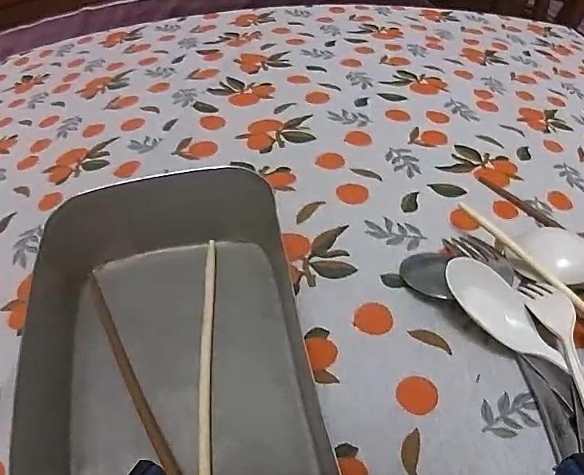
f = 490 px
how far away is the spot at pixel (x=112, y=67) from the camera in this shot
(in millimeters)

503

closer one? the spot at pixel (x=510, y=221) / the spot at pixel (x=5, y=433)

spot at pixel (x=5, y=433)

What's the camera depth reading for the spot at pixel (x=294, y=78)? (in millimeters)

455

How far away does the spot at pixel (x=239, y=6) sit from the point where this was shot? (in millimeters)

954

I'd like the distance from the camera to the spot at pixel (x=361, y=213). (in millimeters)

316

